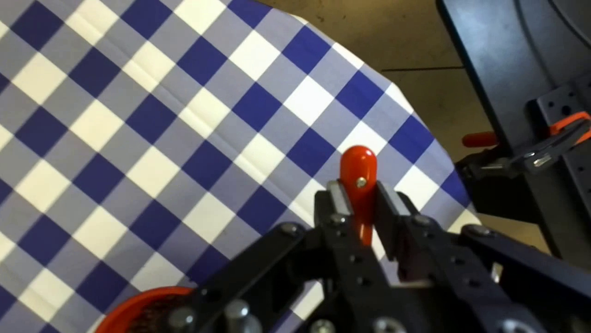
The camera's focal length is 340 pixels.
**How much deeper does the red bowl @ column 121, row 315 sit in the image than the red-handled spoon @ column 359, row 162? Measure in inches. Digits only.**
6.5

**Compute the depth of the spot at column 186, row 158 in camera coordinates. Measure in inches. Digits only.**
15.3

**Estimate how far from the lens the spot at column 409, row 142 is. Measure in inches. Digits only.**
16.0

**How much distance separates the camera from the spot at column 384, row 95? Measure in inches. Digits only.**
16.0

